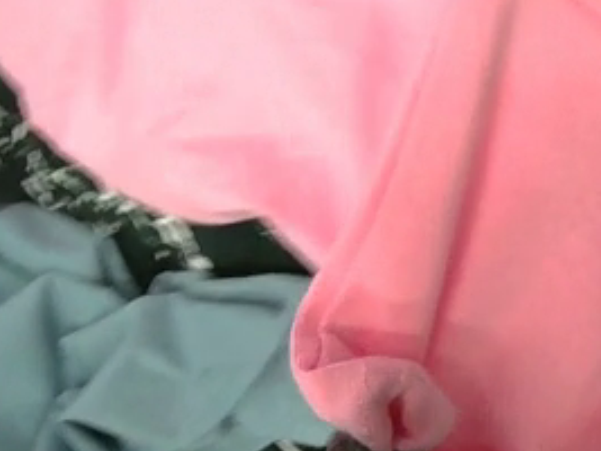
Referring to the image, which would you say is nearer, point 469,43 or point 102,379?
point 469,43

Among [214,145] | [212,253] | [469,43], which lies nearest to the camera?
[469,43]

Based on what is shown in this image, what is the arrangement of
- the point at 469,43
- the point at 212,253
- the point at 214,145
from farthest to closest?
the point at 212,253 > the point at 214,145 > the point at 469,43

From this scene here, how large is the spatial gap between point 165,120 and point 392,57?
0.420 feet

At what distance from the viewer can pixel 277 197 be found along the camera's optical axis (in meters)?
0.316

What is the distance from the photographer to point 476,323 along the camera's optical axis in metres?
0.194

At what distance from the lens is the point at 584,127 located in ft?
0.679

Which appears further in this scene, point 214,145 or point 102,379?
point 102,379

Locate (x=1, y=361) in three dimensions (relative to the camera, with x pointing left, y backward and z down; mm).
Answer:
(158, -481, 74)

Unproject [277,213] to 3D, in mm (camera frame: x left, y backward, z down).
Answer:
(7, -316, -4)

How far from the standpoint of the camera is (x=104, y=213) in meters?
0.470

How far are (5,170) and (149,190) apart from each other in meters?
0.185

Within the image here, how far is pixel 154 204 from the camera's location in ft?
1.257

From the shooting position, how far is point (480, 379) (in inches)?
7.56

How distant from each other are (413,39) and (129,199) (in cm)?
22.0

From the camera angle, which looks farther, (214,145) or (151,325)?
(151,325)

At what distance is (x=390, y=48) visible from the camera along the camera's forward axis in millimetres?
271

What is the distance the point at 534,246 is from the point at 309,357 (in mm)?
72

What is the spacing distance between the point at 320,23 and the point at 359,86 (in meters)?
0.025

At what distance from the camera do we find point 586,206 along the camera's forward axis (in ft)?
0.668

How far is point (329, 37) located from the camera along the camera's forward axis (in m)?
0.290

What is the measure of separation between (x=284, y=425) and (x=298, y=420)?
12 millimetres

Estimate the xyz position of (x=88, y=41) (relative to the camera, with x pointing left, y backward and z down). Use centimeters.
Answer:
(8.8, -39.7, -7.6)
